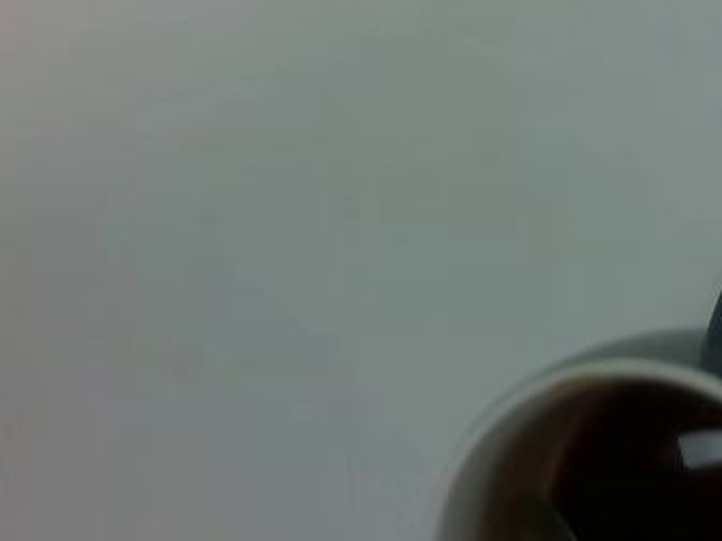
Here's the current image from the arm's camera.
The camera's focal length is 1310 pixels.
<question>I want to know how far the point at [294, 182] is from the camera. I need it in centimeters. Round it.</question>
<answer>37 cm</answer>
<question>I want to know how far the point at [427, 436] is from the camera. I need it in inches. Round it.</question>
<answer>14 in</answer>
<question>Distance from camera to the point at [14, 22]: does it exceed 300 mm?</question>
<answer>yes</answer>
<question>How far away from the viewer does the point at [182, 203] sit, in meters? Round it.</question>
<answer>0.39 m</answer>
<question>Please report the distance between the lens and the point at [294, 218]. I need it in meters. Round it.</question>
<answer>0.37 m</answer>
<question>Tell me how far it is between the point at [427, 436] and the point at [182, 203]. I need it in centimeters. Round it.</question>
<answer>10 cm</answer>
